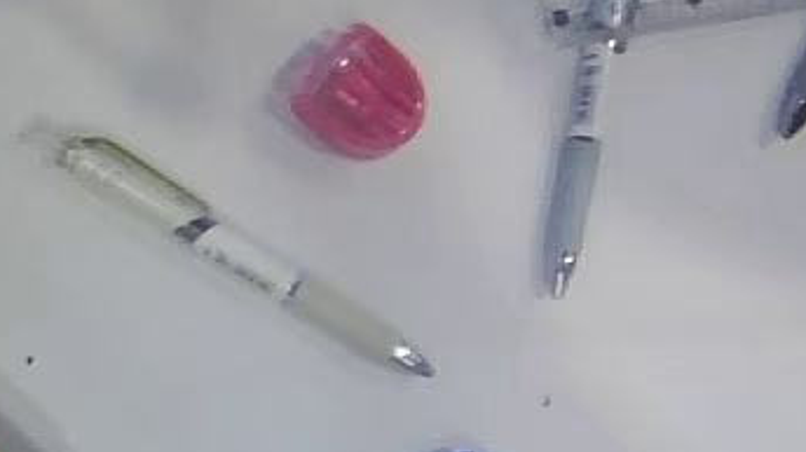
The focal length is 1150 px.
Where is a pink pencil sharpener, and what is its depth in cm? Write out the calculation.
Location: (357, 97)
Edges: (318, 54), (405, 142)
Apparent size = √((405 - 318)² + (142 - 54)²) = 124 px
True size ≈ 4.0 cm
Distance from the camera = focal length × true size / apparent size = 1150 × 4.0 / 124 = 37.1 cm
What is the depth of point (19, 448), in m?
0.356
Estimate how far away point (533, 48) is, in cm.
39.6
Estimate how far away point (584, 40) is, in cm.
39.5
